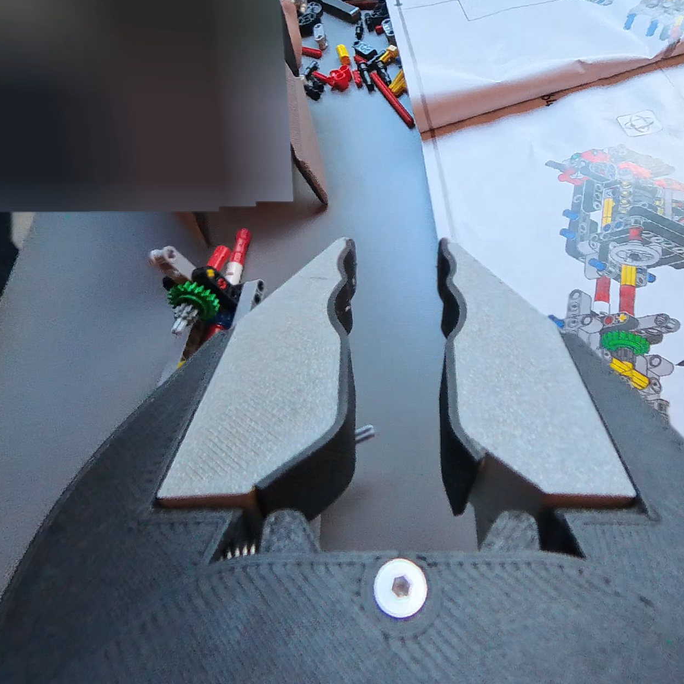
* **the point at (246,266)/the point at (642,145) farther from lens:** the point at (246,266)
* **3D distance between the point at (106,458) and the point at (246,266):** 18 cm
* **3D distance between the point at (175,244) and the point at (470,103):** 19 cm
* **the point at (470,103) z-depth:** 21 cm
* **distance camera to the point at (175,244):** 27 cm
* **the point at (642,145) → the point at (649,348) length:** 10 cm
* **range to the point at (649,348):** 14 cm
